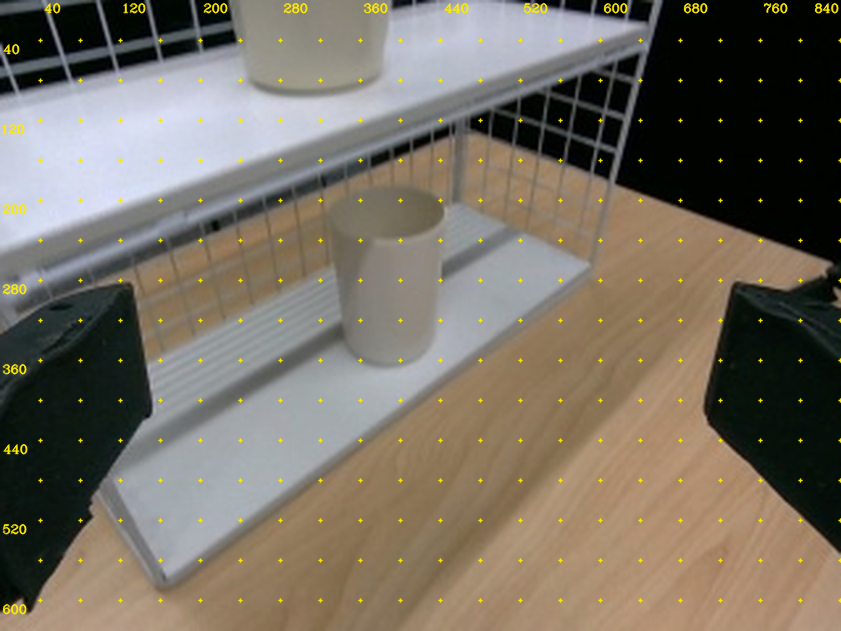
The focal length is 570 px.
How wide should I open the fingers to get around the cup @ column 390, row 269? 0.064 m
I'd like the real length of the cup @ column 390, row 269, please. 0.117 m
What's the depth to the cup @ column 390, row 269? 0.336 m
